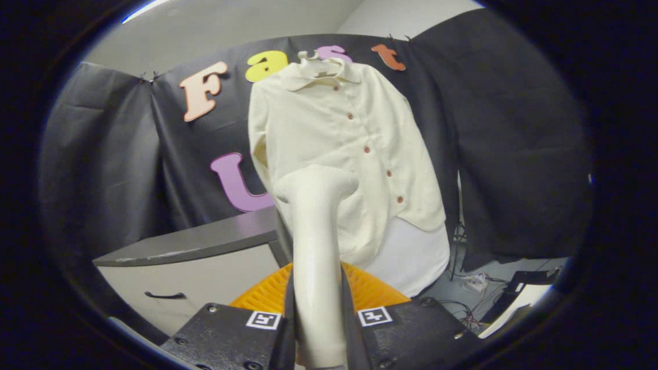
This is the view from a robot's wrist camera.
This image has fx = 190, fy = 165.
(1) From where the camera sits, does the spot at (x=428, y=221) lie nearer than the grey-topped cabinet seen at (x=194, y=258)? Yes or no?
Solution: no
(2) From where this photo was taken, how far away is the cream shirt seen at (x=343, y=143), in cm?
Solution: approx. 42.1 cm
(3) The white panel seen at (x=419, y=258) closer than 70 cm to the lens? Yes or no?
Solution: yes
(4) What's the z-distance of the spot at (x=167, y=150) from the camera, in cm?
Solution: approx. 59.3 cm
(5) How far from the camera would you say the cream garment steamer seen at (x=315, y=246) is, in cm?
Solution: approx. 12.3 cm
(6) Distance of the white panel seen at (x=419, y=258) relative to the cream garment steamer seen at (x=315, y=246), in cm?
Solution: approx. 44.0 cm
